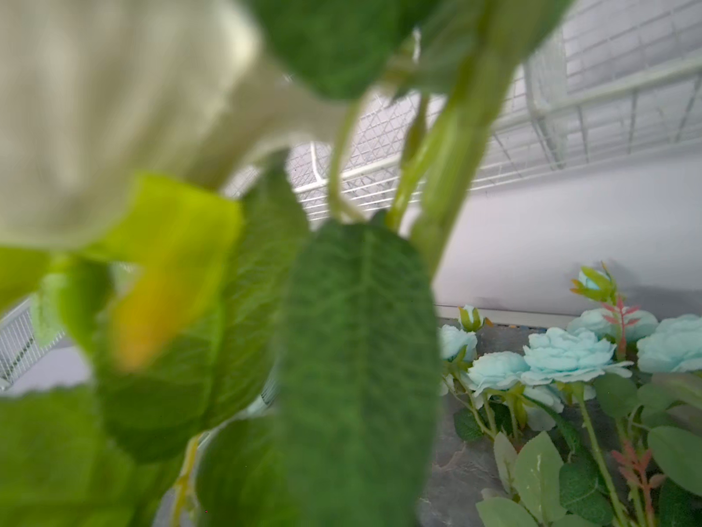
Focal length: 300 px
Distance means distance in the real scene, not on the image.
[INFO] point (584, 398) distance from point (664, 426): 0.054 meters
[INFO] point (558, 202) distance from point (472, 420): 0.221 meters
[INFO] point (660, 391) distance from point (601, 263): 0.117 meters
[INFO] depth at point (558, 202): 0.285 meters
